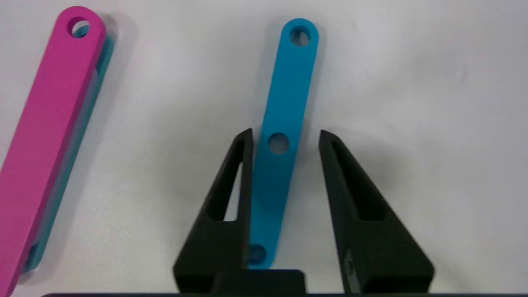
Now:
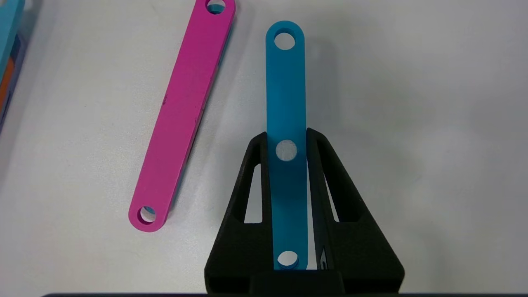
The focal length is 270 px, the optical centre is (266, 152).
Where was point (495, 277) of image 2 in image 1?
out of view
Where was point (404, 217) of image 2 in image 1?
out of view
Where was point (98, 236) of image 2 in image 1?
out of view
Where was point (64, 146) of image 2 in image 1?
out of view
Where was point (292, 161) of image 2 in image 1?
moved
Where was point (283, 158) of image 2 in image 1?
moved
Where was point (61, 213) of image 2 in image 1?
out of view
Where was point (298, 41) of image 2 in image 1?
moved
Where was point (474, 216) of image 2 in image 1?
out of view
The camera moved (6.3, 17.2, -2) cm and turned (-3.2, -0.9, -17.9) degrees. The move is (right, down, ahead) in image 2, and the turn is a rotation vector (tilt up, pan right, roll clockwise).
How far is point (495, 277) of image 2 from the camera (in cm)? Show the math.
Same point in image 1: out of view, so can't triangulate
Depth ≈ 15.6 cm
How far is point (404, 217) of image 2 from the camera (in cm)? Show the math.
Same point in image 1: out of view, so can't triangulate
Depth ≈ 15.1 cm
